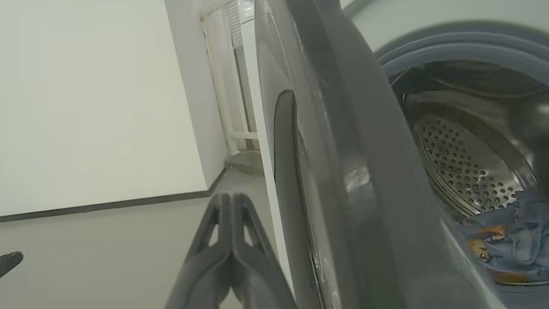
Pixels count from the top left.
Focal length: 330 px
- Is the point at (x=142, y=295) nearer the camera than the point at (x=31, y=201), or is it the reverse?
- The point at (x=142, y=295)
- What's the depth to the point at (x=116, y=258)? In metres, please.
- 1.21 m
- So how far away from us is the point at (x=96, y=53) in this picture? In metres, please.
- 1.50 m
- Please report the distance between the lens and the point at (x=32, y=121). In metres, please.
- 1.62 m
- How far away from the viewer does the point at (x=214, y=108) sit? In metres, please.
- 1.90 m
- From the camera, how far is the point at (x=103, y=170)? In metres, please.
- 1.71 m
